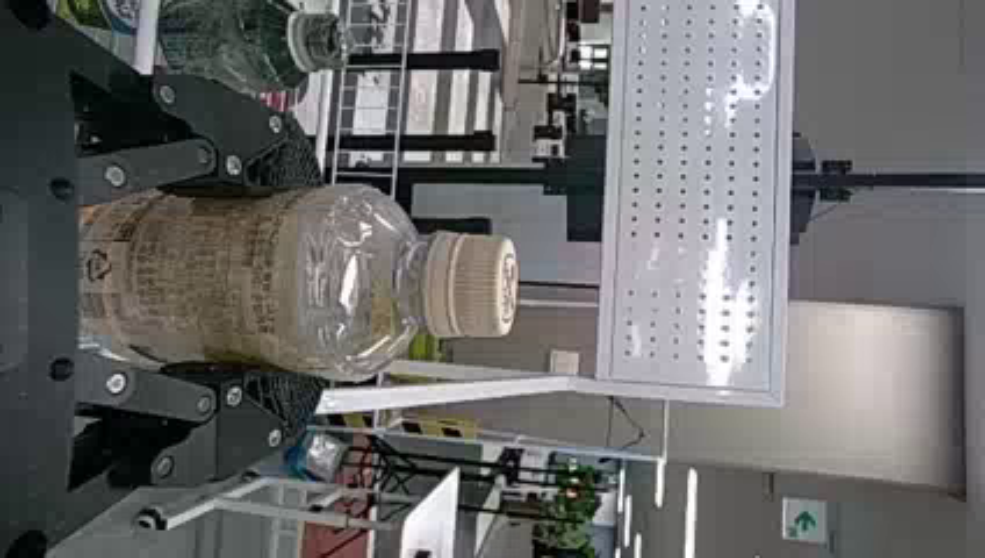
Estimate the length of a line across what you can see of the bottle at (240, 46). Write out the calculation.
True size ≈ 13.5 cm
Edges: (163, 46), (349, 46)
Size in the image = 349 - 163 = 186 px
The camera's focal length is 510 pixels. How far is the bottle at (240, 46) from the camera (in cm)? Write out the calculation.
Depth = focal length * true size / size in the image = 510 * 13.5 / 186 = 37.0 cm
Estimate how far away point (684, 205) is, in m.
0.542
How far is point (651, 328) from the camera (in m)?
0.535
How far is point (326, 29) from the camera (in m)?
0.370
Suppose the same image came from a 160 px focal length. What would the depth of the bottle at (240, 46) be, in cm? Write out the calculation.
Depth = focal length * true size / size in the image = 160 * 13.5 / 186 = 11.6 cm
